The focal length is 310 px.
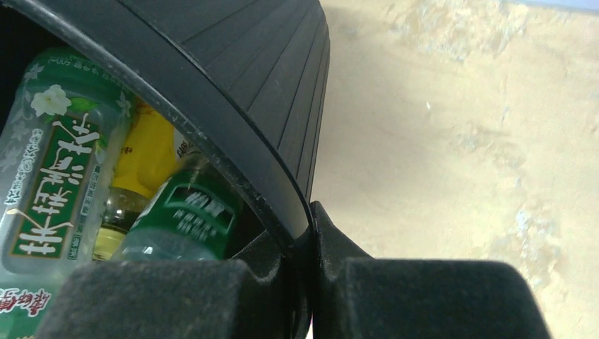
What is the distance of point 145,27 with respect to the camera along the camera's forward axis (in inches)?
2.62

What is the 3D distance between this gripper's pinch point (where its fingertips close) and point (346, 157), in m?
0.237

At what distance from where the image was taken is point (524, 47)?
36.1 cm

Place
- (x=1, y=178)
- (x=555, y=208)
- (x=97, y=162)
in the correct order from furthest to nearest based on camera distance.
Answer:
(x=555, y=208)
(x=97, y=162)
(x=1, y=178)

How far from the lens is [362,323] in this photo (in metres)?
0.033

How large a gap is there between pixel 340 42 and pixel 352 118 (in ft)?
0.322

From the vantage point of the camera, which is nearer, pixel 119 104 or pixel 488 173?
pixel 119 104

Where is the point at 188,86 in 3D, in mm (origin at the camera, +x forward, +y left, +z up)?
(71, 27, 20)

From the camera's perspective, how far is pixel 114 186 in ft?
0.652

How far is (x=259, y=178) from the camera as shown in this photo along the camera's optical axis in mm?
80

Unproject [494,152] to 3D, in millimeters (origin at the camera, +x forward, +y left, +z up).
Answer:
(361, -226, 26)

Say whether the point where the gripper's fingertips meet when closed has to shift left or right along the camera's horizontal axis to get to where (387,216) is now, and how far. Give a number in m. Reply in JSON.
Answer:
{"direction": "right", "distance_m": 0.102}

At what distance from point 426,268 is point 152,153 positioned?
21.7 cm

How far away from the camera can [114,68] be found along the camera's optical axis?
0.060 metres

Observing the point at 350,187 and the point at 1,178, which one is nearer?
the point at 1,178

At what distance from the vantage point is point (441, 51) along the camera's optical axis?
0.371 m

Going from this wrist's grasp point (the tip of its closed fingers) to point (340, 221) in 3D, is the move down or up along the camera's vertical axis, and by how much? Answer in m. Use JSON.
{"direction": "down", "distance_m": 0.043}

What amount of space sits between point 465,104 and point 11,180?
414 millimetres

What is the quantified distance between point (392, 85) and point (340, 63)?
0.071 metres

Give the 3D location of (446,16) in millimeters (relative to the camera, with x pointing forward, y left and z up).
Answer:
(371, -173, 193)

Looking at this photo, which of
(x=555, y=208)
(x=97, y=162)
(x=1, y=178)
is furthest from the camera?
(x=555, y=208)

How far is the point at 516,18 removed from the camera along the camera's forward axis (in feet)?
1.191

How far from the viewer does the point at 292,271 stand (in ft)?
0.293

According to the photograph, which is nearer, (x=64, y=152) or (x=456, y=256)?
(x=64, y=152)

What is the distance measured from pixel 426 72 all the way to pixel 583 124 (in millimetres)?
189

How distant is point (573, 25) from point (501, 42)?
0.267 feet

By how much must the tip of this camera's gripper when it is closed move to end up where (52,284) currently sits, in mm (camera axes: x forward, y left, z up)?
(1, 125, -40)
